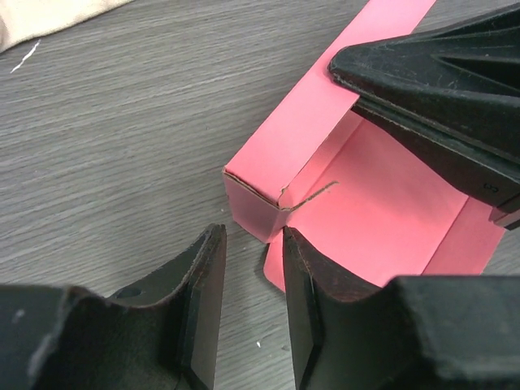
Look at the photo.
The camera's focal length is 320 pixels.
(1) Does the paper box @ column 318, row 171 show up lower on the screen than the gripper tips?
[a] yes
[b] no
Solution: [b]
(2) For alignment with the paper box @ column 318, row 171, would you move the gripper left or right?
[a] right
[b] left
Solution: [a]
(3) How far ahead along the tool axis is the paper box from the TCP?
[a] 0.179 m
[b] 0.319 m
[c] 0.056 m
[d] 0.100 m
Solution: [c]
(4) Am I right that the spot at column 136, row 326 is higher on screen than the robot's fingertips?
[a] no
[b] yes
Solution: [a]
